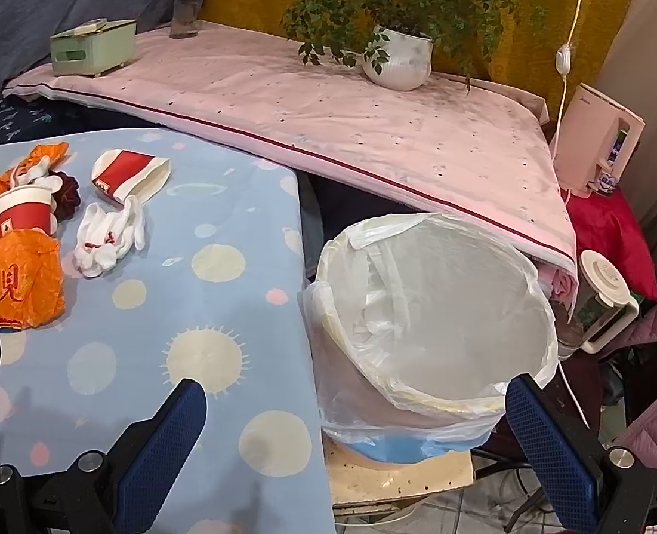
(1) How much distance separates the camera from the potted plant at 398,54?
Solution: ~69.0 cm.
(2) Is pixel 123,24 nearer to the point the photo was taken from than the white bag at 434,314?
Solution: No.
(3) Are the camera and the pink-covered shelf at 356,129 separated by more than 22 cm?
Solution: Yes.
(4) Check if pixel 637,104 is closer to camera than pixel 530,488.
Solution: Yes.
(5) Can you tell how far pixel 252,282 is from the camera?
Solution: ~33.6 cm.
